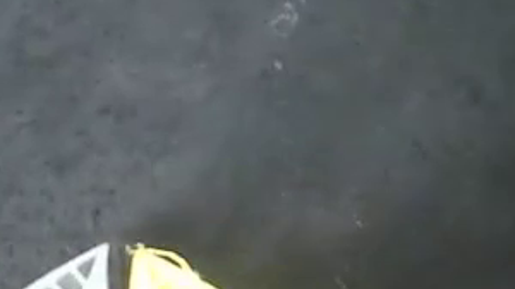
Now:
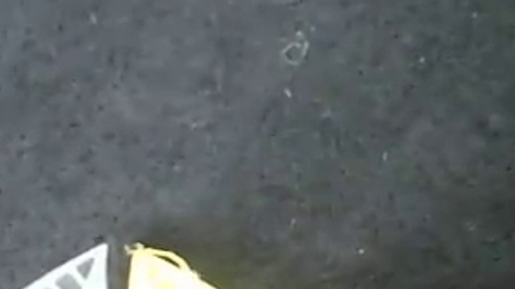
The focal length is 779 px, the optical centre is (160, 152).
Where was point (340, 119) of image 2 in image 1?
[335, 90]
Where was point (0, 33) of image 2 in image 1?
out of view
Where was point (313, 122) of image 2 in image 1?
[308, 94]
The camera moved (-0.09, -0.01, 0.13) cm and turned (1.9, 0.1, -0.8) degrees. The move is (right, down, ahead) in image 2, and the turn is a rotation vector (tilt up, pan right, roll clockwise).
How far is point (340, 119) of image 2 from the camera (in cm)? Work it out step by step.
Match in image 1: (335, 90)
Lens distortion: small
Without the rotation = (335, 90) rotated by (-1.9, -0.1, 0.8) degrees = (334, 118)
Shift in x = 334 − 340 = -6 px, too small to triangulate
Depth by eye ≈ 12.9 cm
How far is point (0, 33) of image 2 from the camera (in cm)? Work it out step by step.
Match in image 1: out of view, so can't triangulate
Depth by eye ≈ 12.6 cm
